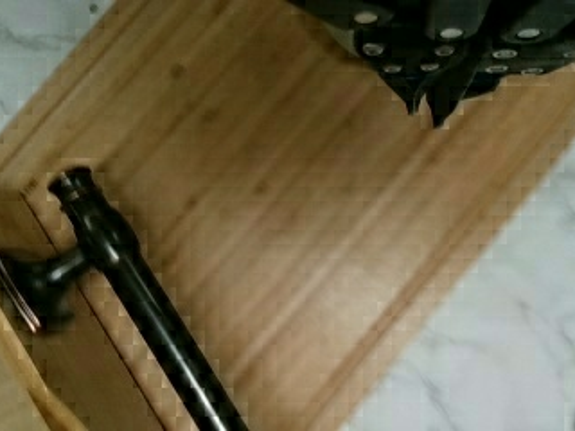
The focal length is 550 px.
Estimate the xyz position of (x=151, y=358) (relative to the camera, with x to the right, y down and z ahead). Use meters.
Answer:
(-0.089, 0.094, 0.374)

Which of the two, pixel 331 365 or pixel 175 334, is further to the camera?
pixel 331 365

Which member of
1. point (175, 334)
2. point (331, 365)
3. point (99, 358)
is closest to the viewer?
point (175, 334)

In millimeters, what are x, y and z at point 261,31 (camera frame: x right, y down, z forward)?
(-18, -128, 386)

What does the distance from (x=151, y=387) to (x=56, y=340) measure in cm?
8.3

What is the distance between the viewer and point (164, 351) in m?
0.303

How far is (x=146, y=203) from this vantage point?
38.2 cm

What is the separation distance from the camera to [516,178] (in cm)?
36.7

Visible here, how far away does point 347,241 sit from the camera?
37.1 cm

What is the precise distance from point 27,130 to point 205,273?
0.511 feet

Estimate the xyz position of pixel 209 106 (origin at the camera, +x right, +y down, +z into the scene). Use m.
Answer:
(-0.054, -0.075, 0.384)

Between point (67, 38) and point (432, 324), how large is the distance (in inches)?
13.02

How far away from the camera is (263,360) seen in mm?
369

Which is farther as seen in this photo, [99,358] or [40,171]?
[40,171]

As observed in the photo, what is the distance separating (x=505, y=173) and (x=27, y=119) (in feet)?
1.071

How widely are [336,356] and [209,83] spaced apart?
204mm

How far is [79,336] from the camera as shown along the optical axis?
1.101ft

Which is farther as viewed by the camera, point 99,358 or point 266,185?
point 266,185

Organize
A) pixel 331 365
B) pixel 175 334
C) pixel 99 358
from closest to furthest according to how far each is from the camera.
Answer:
pixel 175 334 < pixel 99 358 < pixel 331 365

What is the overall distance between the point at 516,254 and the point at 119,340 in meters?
0.275

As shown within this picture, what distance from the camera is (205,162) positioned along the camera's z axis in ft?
1.252

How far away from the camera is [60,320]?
12.39 inches

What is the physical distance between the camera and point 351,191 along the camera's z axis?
37.3cm
